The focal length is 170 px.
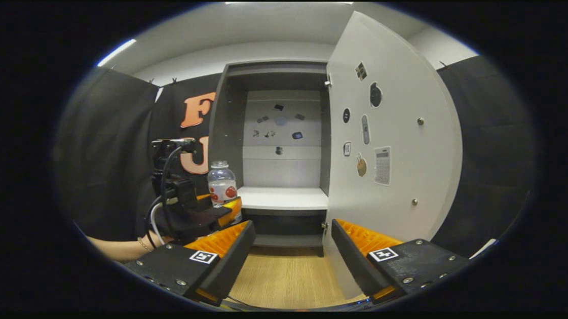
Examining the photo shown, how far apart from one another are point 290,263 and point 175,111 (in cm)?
126.9

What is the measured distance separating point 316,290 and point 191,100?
54.11 inches

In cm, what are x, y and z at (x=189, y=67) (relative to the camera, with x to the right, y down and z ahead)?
(-80.5, -92.4, 104.5)

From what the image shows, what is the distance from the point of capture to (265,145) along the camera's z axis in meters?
0.80

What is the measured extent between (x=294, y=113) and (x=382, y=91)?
609 mm

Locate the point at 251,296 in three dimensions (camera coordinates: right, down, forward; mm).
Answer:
(-107, 487, 342)

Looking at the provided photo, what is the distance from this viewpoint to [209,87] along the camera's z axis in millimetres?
998

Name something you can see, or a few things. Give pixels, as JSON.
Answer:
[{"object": "forearm", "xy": [117, 248]}]

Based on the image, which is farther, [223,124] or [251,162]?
[251,162]

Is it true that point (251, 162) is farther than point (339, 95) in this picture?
Yes

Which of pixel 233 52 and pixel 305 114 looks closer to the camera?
pixel 305 114

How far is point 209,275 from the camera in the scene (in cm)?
5.7

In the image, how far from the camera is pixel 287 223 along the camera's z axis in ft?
2.55

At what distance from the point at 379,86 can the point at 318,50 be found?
5.076ft

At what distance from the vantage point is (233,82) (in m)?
0.57

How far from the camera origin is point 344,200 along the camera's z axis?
362 millimetres

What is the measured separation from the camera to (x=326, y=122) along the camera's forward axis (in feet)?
2.23

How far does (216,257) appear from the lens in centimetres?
7.2
